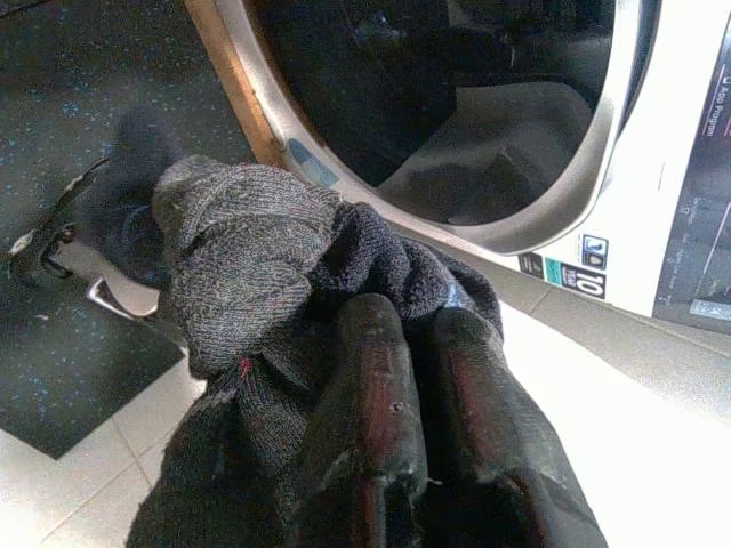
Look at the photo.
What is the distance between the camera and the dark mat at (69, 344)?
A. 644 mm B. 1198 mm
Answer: A.
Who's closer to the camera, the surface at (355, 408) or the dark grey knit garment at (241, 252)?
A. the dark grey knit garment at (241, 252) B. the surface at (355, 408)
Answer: B.
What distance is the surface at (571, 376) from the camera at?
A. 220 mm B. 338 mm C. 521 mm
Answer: C.
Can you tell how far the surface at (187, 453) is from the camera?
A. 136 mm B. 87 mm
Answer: B.
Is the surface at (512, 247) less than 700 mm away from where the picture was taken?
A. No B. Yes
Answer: B.
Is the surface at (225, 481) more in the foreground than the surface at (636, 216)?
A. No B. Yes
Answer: B.
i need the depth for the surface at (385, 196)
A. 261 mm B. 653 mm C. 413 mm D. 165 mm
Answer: B.
